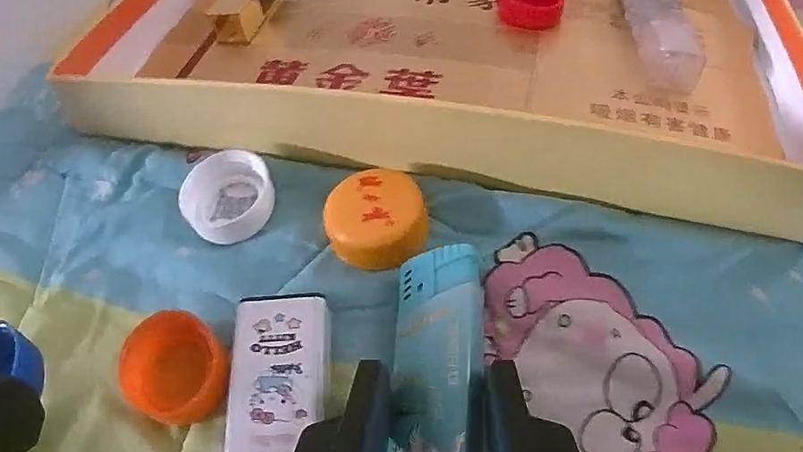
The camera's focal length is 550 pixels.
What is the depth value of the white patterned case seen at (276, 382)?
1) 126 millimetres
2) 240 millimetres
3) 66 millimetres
1) 126 millimetres

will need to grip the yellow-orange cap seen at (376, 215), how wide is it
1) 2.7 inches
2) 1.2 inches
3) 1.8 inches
2) 1.2 inches

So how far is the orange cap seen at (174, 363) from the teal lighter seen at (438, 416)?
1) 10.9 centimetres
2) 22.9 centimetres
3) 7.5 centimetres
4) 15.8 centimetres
3) 7.5 centimetres

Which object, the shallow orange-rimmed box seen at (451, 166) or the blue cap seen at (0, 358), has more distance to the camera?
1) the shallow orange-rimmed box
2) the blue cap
1) the shallow orange-rimmed box

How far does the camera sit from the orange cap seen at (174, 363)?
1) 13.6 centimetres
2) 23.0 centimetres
1) 13.6 centimetres

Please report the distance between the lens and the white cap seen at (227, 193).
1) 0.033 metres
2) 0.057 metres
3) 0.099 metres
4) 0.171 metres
4) 0.171 metres

